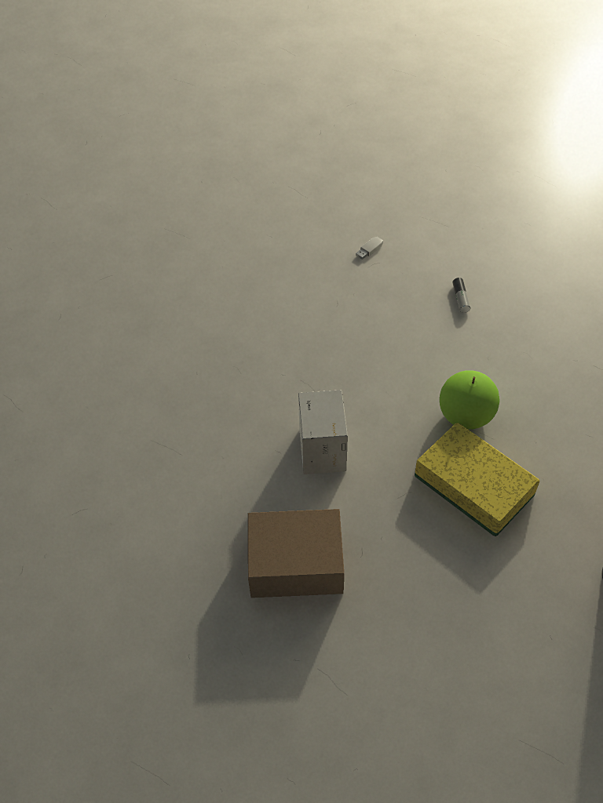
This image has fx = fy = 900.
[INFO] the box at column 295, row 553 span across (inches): 3.7
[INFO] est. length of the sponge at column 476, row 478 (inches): 4.6
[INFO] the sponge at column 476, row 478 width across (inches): 3.1
